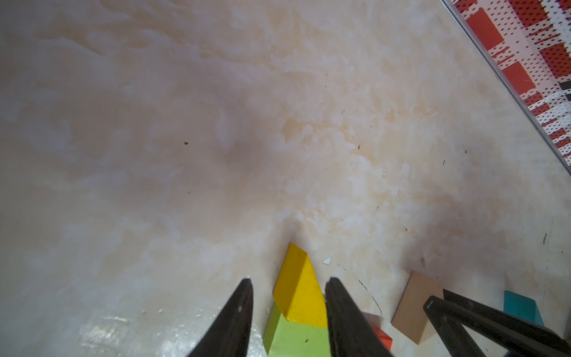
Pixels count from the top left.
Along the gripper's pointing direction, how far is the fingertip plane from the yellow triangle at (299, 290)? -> 1.0 inches.
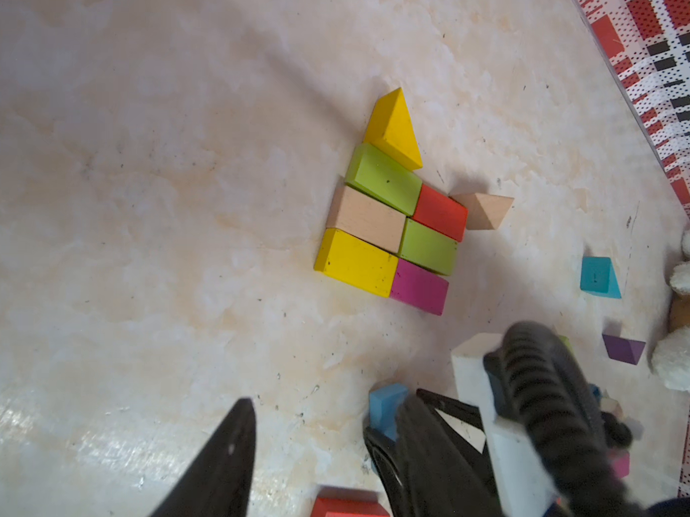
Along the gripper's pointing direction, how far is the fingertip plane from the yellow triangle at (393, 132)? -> 7.0 inches.
